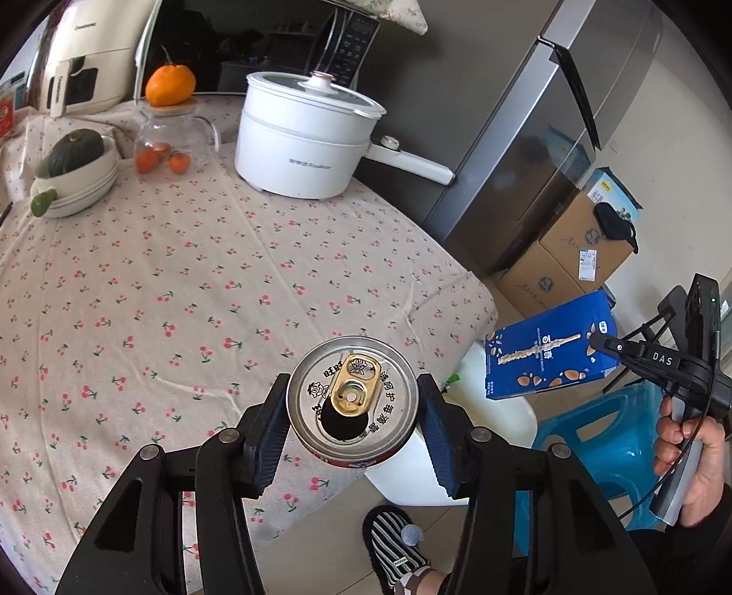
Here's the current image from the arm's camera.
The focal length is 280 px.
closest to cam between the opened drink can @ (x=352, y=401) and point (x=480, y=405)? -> opened drink can @ (x=352, y=401)
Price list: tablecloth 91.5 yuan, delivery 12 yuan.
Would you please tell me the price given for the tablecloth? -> 91.5 yuan
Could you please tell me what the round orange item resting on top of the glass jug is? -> A small pumpkin or orange fruit
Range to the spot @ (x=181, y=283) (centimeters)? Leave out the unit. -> 25.9
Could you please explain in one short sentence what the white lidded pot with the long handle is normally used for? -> It is normally used for cooking food.
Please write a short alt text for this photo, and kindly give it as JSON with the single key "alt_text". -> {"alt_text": "A gripper holds an item above a table with a floral cloth, with kitchen items at the back and a hand holding another gripper on the right."}
